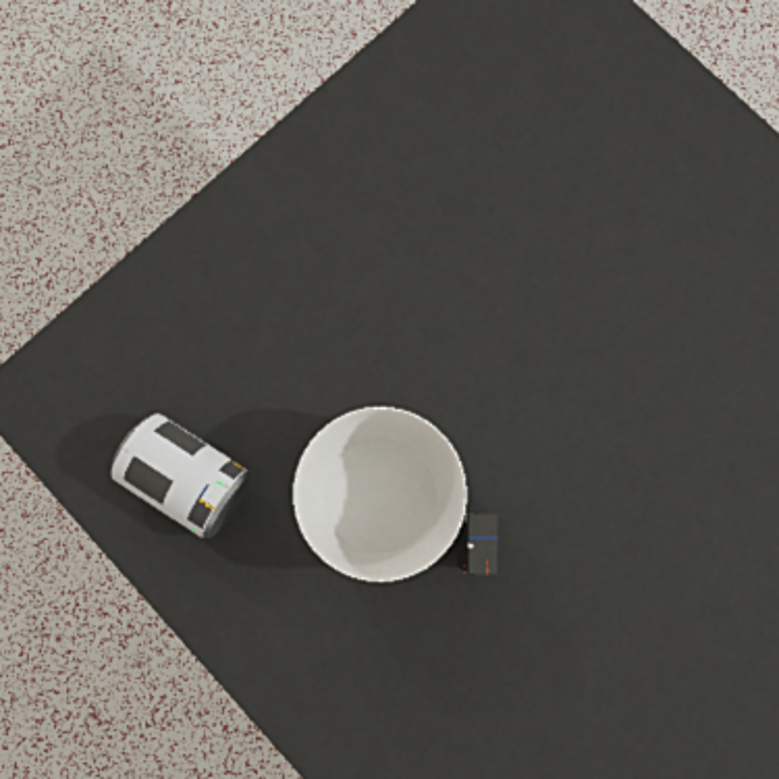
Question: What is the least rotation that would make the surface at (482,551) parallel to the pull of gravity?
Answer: 90°

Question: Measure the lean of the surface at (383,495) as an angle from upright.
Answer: 90°

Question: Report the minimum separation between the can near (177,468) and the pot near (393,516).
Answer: 5.4 cm

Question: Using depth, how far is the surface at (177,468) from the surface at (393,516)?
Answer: 21.1 cm

